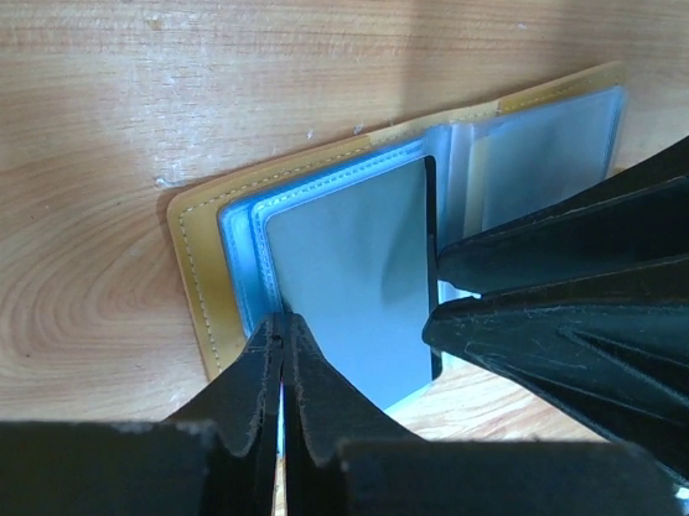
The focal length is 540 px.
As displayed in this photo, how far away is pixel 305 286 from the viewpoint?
153mm

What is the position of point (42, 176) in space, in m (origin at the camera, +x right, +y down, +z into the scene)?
(-0.063, -0.017, 0.106)

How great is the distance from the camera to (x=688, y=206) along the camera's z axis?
0.147 meters

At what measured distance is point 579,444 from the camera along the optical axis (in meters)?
0.034

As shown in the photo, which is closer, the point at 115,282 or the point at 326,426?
the point at 326,426

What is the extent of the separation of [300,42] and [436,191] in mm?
64

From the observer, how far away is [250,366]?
0.100m

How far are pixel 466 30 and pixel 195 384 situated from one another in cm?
12.6

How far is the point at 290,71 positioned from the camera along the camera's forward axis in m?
0.127

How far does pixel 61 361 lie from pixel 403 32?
0.121 metres

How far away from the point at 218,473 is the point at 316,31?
11.4 cm

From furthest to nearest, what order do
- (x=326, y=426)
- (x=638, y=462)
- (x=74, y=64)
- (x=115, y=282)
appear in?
(x=115, y=282), (x=74, y=64), (x=326, y=426), (x=638, y=462)

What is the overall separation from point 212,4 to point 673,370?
137 mm

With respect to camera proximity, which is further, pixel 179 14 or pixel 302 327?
pixel 302 327

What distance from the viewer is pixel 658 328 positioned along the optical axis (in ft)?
0.427

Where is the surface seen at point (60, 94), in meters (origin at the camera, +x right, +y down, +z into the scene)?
(-0.057, -0.033, 0.102)

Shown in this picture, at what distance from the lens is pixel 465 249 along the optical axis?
0.172m

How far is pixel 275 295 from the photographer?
14.8 cm

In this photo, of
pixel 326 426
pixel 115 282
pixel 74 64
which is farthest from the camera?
pixel 115 282

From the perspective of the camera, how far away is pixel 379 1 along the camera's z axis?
0.133 meters

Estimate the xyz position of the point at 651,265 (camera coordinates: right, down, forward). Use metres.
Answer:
(0.070, 0.002, 0.130)

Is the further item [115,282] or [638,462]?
[115,282]

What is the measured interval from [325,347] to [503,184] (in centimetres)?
7.9
